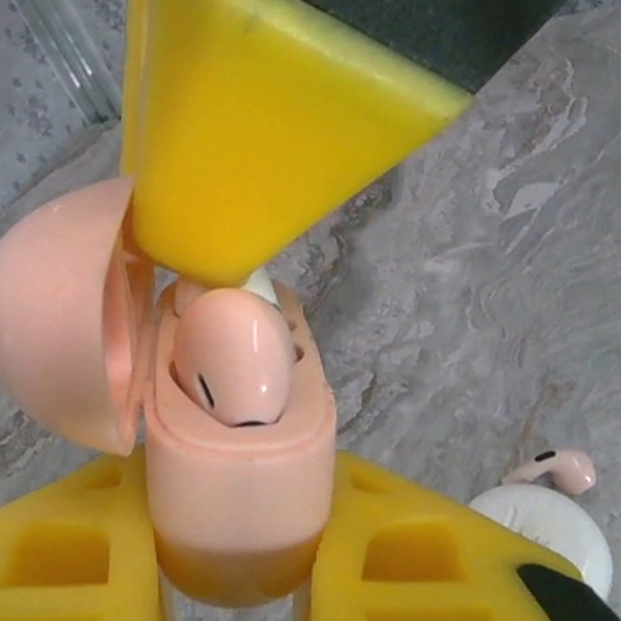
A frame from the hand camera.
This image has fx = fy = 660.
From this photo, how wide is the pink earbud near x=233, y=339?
About 1.3 centimetres.
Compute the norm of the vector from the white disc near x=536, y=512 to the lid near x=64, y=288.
About 21.7 centimetres.
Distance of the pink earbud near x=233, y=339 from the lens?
About 6.6 centimetres.
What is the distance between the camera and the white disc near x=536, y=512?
About 22.2 centimetres.
